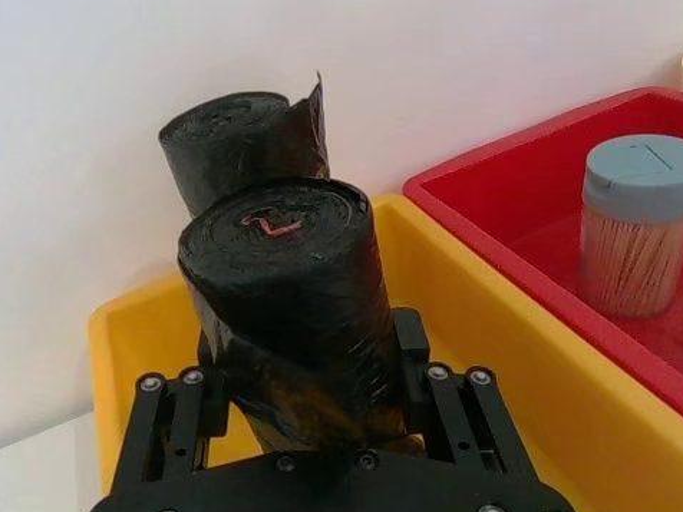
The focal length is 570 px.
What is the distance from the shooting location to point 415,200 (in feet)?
1.03

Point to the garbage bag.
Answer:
(289,288)

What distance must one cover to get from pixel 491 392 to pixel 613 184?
0.539 ft

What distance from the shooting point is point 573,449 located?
0.22 m

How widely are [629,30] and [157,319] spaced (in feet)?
1.08

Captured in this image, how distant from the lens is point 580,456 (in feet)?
0.73

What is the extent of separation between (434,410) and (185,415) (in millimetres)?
62

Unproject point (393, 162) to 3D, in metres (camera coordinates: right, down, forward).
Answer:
(0.030, -0.055, 0.342)

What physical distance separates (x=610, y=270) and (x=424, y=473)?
224mm

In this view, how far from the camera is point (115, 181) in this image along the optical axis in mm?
283

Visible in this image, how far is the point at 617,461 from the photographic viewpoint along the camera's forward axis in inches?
7.88

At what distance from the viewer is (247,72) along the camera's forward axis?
11.25 inches

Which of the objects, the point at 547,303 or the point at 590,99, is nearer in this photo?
the point at 547,303

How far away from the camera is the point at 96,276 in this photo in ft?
0.98

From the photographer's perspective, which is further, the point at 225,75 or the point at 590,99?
the point at 590,99

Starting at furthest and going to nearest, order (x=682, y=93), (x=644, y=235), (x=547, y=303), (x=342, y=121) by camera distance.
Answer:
(x=682, y=93)
(x=342, y=121)
(x=644, y=235)
(x=547, y=303)

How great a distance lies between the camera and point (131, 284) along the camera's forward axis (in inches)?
12.17

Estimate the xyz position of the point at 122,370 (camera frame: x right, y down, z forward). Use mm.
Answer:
(-106, 56, 265)
